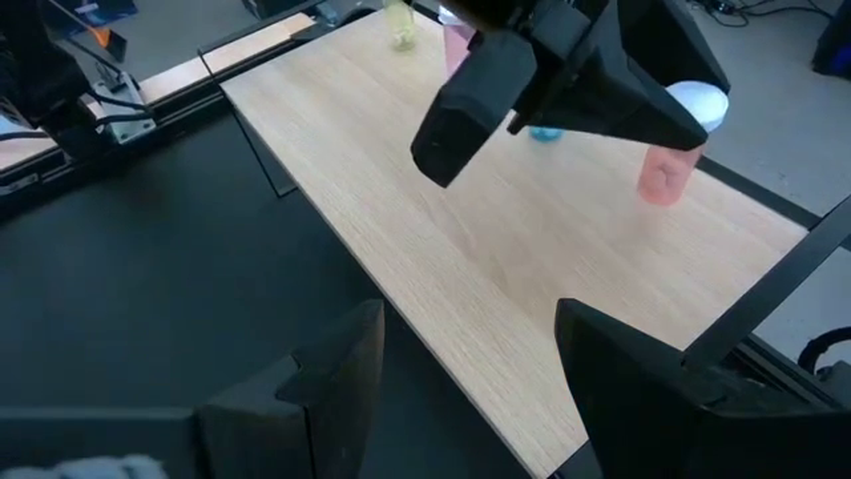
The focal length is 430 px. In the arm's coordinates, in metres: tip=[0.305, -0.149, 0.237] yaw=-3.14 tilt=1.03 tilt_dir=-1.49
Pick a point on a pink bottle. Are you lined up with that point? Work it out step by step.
Pink bottle: pixel (669, 164)
Where the gripper would land if lowered straight down: (481, 424)
Offset right in the image ≈ 0.107 m
Offset up in the image ≈ 0.116 m
Image right, in the arm's axes = (cos(yaw), sin(yaw)) = (cos(-3.14), sin(-3.14)) = (-1.000, -0.002)
Image up, in the arm's axes = (-sin(yaw), cos(yaw)) = (0.002, -1.000)
Move = offset right · image right + offset up · image up = 0.107 · (-1.000, -0.002) + 0.116 · (0.002, -1.000) = (-0.107, -0.116) m
Target = tip + move = (0.305, -0.149) + (-0.107, -0.116) = (0.198, -0.265) m
Length of the move = √((-0.107)² + (-0.116)²) = 0.158 m
Lined up (within 0.02 m)? 0.158 ≥ 0.02, so no
